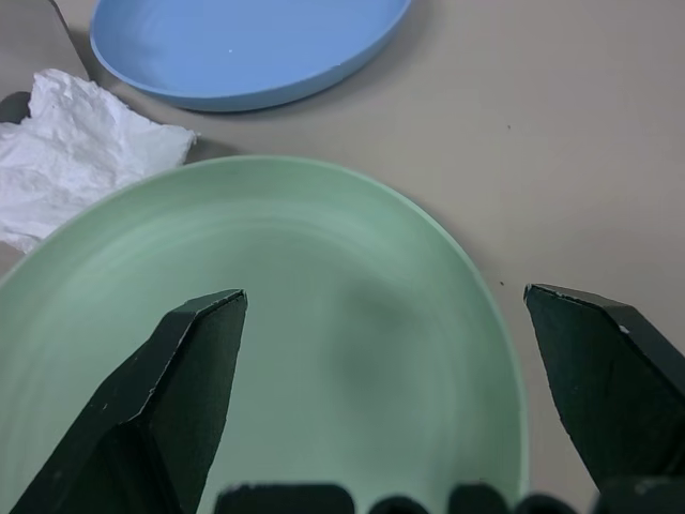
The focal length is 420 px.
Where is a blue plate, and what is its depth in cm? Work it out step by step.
Location: (155, 58)
Opposite edges: (97, 55), (373, 55)
Size in pixels = 373 − 97 = 276 px
Real size ≈ 14.7 cm
Distance = focal length × real size / size in pixels = 420 × 14.7 / 276 = 22.4 cm
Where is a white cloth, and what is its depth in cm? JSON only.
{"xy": [81, 147], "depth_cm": 19.9}
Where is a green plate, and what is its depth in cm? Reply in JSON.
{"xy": [377, 386], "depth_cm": 15.2}
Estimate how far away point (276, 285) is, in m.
0.174
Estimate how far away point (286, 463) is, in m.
0.143
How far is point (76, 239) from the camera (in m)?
0.171
